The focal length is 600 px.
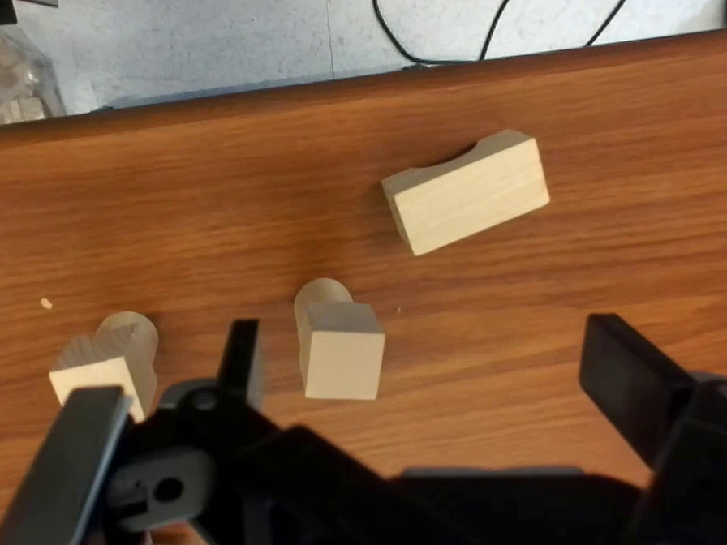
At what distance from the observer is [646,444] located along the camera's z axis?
13.7 cm

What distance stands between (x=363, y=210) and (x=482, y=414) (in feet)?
0.432

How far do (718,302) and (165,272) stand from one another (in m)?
0.274

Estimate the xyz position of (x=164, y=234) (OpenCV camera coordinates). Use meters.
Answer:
(-0.089, -0.017, 0.260)

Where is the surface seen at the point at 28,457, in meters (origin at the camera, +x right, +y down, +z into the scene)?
(-0.169, 0.093, 0.290)

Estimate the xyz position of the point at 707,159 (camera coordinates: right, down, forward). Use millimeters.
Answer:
(157, -52, 285)

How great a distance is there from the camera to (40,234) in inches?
9.91

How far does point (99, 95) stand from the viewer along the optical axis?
2.965 ft

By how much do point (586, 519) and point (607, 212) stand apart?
223 mm

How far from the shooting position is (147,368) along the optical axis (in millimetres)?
241

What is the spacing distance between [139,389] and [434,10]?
2.832 feet

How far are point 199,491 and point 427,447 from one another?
0.227m

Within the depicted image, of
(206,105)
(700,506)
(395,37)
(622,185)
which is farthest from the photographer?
(395,37)

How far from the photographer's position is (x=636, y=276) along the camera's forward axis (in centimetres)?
30.2

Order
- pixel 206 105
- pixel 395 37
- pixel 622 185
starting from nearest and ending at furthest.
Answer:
pixel 206 105 → pixel 622 185 → pixel 395 37

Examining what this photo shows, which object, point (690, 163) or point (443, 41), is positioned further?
point (443, 41)

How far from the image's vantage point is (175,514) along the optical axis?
113 millimetres

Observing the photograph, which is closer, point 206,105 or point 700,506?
point 700,506

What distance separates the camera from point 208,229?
10.31 inches

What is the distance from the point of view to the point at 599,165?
0.278 m

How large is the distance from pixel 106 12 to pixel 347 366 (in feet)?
2.803

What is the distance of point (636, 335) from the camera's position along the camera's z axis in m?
0.148

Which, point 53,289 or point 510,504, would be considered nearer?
point 510,504
